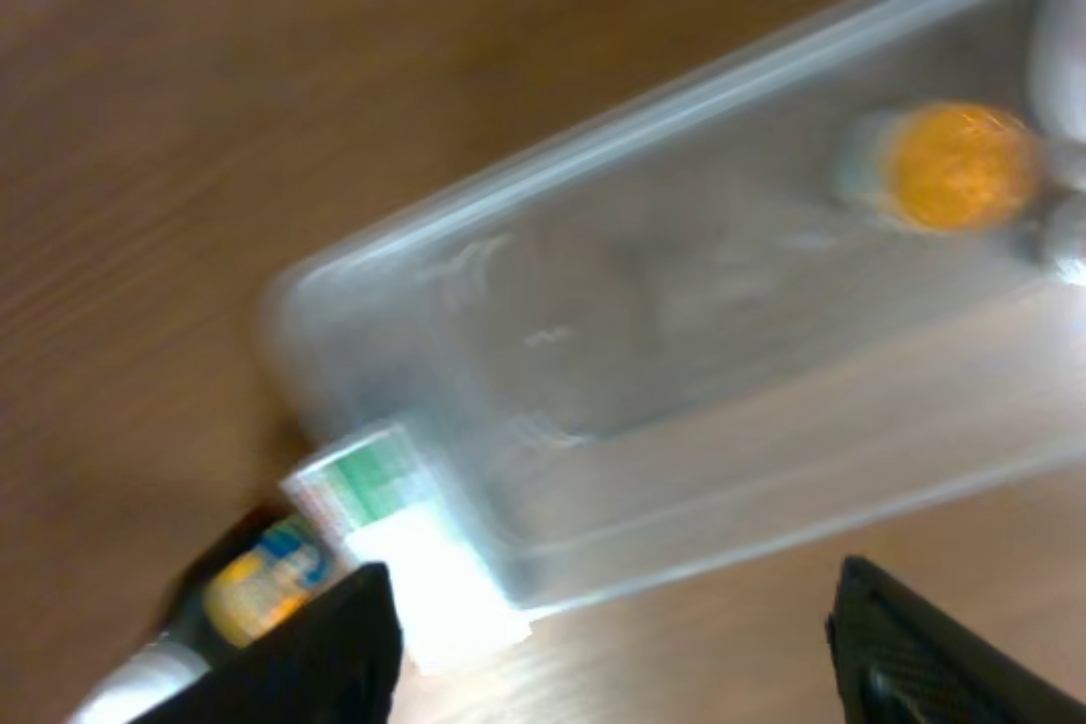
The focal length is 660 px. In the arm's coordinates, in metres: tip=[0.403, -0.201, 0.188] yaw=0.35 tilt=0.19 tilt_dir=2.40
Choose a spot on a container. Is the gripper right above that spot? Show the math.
Container: at (706, 371)
Spot straight below the gripper: (659, 316)
Error right in the image ≈ 0.021 m
Error up in the image ≈ -0.024 m
Image right, in the arm's axes = (cos(yaw), sin(yaw)) = (cos(0.35), sin(0.35)) = (0.939, 0.343)
Image up, in the arm's axes = (-sin(yaw), cos(yaw)) = (-0.343, 0.939)
Move = error right · image right + error up · image up = 0.021 · (0.939, 0.343) + (-0.024) · (-0.343, 0.939) = (0.028, -0.015) m
Goal = tip + move = (0.403, -0.201) + (0.028, -0.015) = (0.431, -0.216) m
Length of the move = √(0.028² + (-0.015)²) = 0.032 m
Lined up (within 0.02 m)? 0.032 ≥ 0.02, so no
